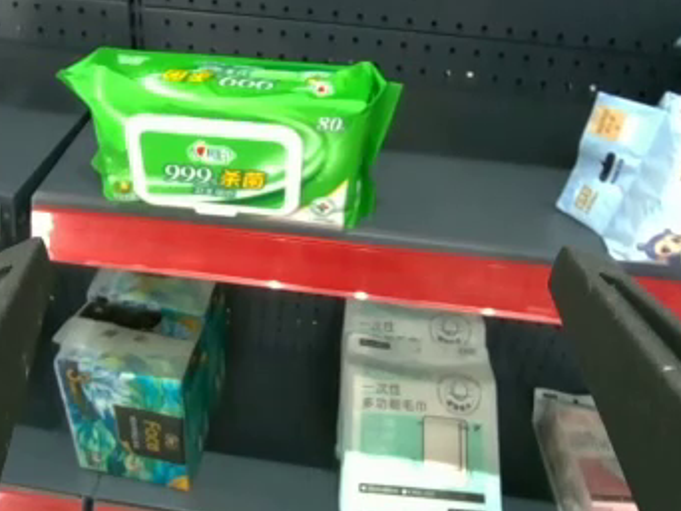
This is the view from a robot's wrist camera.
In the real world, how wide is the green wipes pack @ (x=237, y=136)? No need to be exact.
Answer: 10 cm.
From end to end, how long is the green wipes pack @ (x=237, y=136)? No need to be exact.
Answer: 19 cm.
